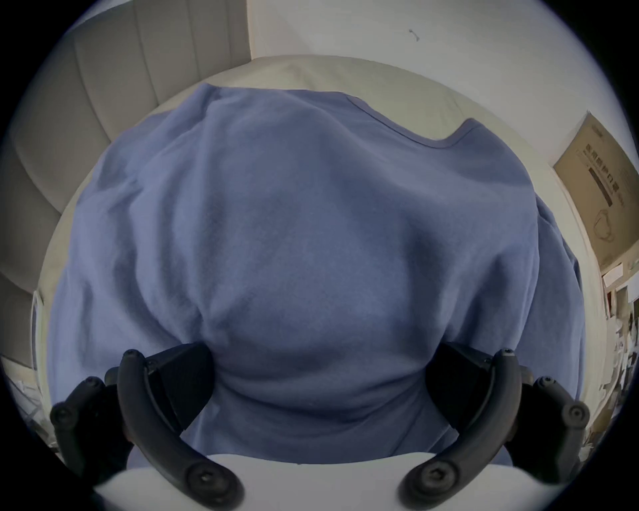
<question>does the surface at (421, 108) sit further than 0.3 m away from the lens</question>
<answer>no</answer>
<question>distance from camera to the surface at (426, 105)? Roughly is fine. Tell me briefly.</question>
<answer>From the viewpoint of this photo, the surface at (426, 105) is 0.16 m away.</answer>
